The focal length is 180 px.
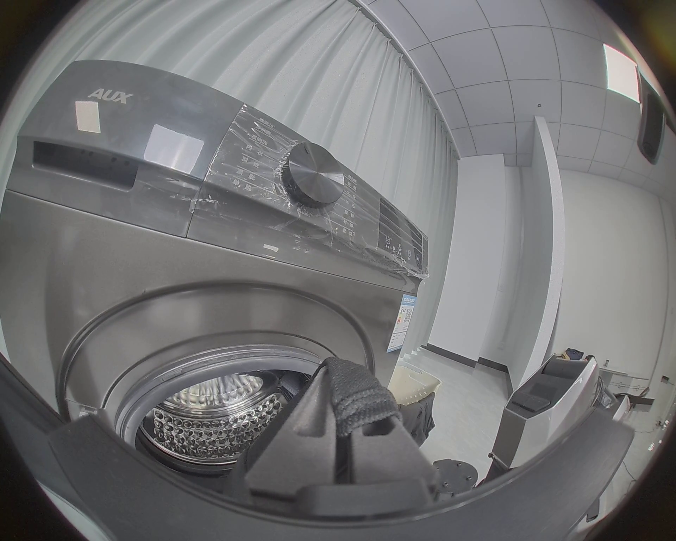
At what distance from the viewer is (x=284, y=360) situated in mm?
177

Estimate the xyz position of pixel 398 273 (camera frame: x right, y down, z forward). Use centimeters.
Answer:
(9.5, 0.7, 27.9)

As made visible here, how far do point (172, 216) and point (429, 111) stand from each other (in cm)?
252.7

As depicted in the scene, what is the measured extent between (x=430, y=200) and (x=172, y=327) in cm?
196.8

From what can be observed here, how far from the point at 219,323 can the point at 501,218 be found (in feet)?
9.45

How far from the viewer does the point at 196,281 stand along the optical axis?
113 millimetres

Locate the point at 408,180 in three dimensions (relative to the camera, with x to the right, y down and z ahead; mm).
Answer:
(556, -699, 1292)

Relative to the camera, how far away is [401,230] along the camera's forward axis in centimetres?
27.2

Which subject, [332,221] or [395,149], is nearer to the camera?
[332,221]

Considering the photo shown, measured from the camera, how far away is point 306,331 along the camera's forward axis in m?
0.20

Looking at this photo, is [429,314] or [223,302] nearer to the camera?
[223,302]

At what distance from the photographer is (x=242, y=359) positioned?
147mm

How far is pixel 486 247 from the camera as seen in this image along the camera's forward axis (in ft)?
6.32

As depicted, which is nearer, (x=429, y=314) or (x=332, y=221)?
(x=332, y=221)

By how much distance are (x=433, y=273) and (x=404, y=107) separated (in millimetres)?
1690

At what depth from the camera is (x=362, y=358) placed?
10.53 inches

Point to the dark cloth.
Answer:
(356, 398)

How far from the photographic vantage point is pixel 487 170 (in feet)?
6.49
